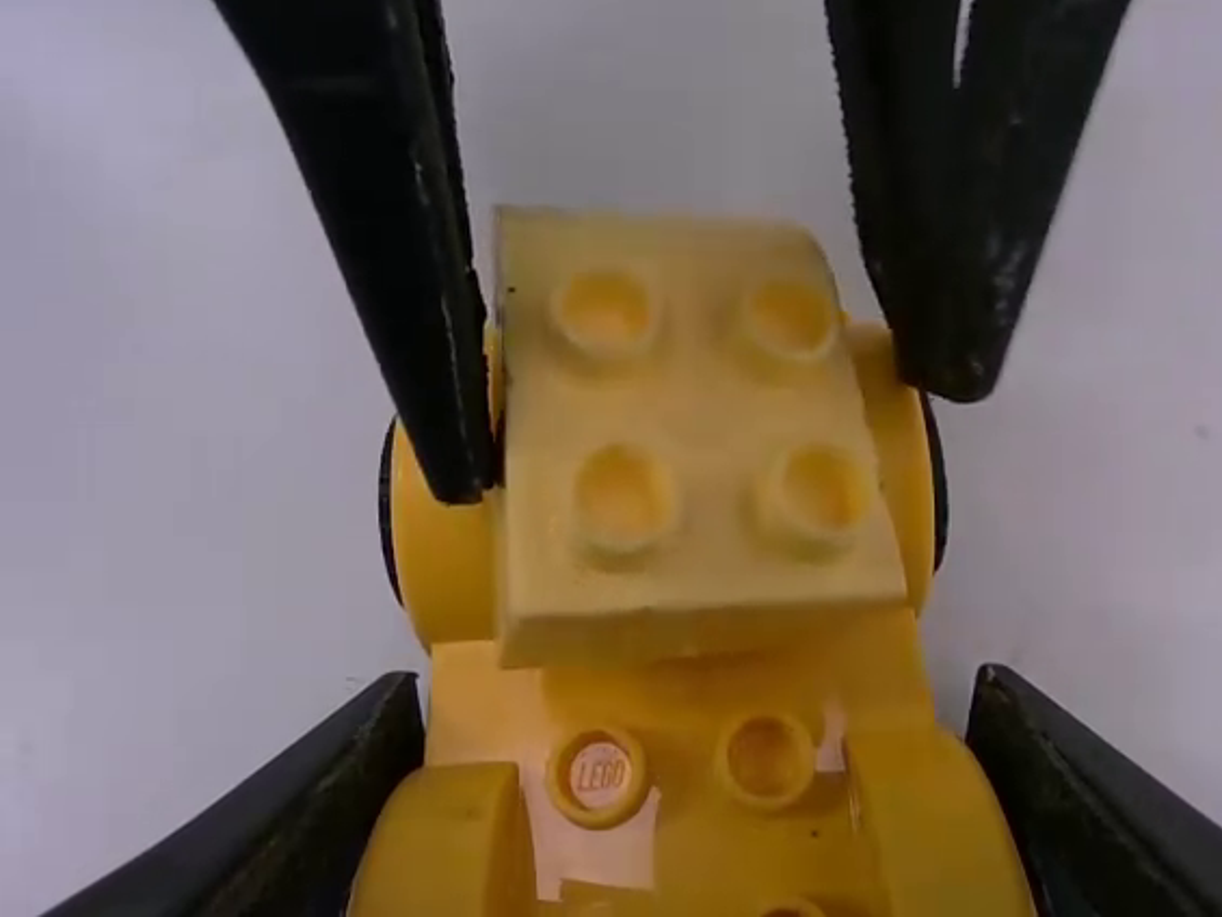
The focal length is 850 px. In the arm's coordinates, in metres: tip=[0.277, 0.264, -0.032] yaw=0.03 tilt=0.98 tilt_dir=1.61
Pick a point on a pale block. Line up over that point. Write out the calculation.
Pale block: at (673, 409)
Spot straight below the gripper: (700, 719)
Offset right in the picture ≈ -0.002 m
Offset up in the picture ≈ 0.019 m
Picture right, in the arm's axes = (cos(yaw), sin(yaw)) = (cos(0.03), sin(0.03)) = (1.000, 0.030)
Picture up, in the arm's axes = (-sin(yaw), cos(yaw)) = (-0.030, 1.000)
Move = offset right * picture right + offset up * picture up = -0.002 * (1.000, 0.030) + 0.019 * (-0.030, 1.000) = (-0.003, 0.019) m
Goal = tip + move = (0.277, 0.264) + (-0.003, 0.019) = (0.274, 0.283) m
Distance to move = sqrt((-0.003)^2 + 0.019^2) = 0.019 m
Lined up already (within 0.02 m)? 0.019 < 0.02, so yes
